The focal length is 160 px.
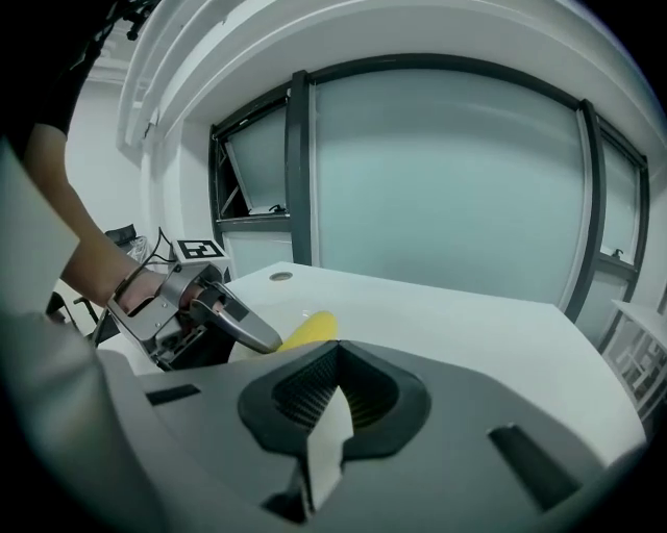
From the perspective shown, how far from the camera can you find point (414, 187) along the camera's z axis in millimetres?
600

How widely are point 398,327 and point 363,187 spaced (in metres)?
0.642

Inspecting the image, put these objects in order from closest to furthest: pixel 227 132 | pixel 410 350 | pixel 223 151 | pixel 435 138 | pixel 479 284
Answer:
pixel 410 350 → pixel 435 138 → pixel 479 284 → pixel 227 132 → pixel 223 151

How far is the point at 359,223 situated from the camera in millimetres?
742

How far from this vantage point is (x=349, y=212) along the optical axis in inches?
29.30

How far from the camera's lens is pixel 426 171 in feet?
1.828

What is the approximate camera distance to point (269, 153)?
2.934ft

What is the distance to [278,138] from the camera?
818 mm

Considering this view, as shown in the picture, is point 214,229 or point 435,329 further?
point 214,229

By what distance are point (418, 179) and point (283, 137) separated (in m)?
0.823

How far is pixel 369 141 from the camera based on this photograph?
1.982ft

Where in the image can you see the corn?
(310, 329)

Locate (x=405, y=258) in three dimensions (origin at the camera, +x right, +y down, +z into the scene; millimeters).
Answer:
(332, -29, 705)

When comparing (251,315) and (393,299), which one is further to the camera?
(393,299)

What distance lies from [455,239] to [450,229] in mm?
53

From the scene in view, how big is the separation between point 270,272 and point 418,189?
66.6cm

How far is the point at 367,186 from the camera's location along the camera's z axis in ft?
2.214

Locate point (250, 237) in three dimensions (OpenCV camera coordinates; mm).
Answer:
(-588, -188, 1009)
